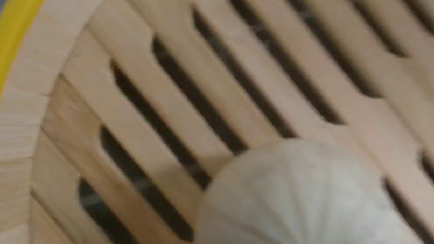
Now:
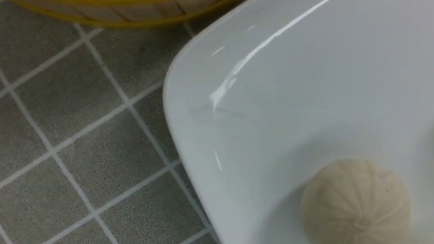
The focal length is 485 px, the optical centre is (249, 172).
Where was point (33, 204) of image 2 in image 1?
out of view
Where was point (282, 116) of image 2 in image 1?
out of view
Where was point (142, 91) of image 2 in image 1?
out of view
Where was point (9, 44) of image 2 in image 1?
out of view
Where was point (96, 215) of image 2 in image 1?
out of view
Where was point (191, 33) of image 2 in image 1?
out of view
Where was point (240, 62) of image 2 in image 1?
out of view
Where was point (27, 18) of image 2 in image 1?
out of view
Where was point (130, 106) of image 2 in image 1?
out of view
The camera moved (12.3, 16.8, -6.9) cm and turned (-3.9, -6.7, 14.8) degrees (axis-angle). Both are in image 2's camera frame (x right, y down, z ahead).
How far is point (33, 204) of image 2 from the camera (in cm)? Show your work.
Same point in image 1: out of view, so can't triangulate
Estimated depth: about 26.5 cm
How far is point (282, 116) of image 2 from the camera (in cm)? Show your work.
Same point in image 1: out of view, so can't triangulate
Estimated depth: about 25.3 cm
